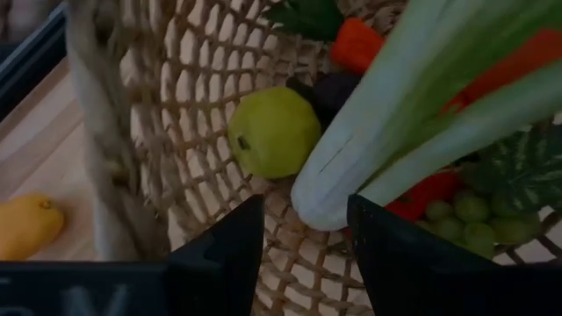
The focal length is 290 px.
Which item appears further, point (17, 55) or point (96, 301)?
point (17, 55)

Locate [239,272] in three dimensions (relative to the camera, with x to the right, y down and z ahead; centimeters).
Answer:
(-1.0, 2.7, 6.8)

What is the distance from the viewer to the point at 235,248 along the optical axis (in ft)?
0.214

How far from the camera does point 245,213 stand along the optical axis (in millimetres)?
85

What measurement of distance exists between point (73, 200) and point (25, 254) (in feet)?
0.190

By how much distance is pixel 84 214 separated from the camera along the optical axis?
28.2cm

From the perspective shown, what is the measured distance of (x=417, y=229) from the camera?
7.6 centimetres

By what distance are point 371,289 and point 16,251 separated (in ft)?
1.008

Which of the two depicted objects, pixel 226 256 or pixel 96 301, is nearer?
pixel 96 301

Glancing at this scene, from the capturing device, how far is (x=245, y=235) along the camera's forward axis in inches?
2.87

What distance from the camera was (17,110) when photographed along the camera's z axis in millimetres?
289

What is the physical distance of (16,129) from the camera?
289 millimetres

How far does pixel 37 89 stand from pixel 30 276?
1.154 feet

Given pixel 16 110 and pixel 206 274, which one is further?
pixel 16 110

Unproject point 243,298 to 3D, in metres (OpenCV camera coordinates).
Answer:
(-0.010, 0.036, 0.074)

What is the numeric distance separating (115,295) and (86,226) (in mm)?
307

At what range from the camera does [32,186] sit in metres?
0.288

